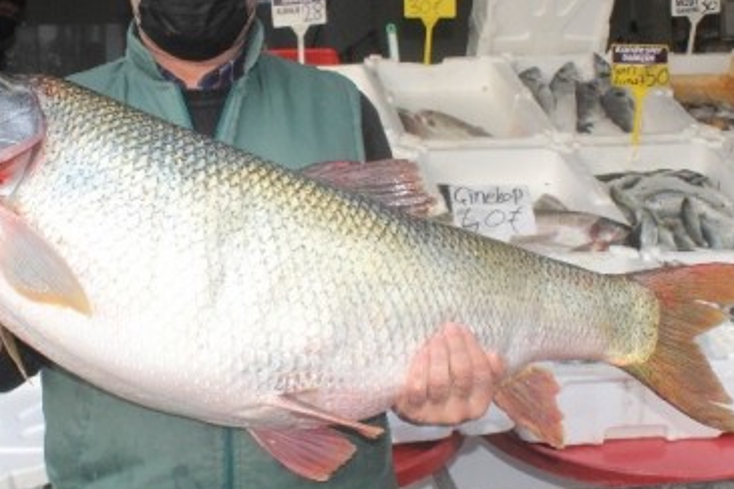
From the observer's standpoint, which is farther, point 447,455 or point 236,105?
point 447,455

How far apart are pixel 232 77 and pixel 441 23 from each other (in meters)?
8.09

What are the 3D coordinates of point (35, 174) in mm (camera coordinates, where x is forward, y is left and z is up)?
(1572, 463, 97)

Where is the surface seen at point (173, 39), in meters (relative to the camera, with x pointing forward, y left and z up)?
(1.95, 0.33, 0.35)

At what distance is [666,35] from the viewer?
332 inches

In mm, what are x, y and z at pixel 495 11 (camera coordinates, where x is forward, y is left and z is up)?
(4210, -464, 847)

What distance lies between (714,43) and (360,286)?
21.2ft

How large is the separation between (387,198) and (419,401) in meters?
0.33

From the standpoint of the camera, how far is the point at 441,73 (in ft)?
13.5

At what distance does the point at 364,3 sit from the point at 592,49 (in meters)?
5.86

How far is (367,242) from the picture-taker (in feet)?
5.70

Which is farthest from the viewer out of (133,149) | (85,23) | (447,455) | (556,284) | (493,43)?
(85,23)

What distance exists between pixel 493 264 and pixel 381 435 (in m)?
0.33

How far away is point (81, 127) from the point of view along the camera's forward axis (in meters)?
1.60

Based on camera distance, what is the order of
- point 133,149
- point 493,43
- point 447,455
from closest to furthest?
point 133,149
point 447,455
point 493,43

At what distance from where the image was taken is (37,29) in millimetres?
9286

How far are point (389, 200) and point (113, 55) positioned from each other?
7.95 m

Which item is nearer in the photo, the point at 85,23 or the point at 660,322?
the point at 660,322

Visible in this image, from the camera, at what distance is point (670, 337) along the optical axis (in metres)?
1.99

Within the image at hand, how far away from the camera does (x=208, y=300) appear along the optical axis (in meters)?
1.62

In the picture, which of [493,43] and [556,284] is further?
[493,43]

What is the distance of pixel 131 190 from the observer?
1.59 metres

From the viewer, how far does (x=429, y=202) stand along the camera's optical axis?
1.89 m
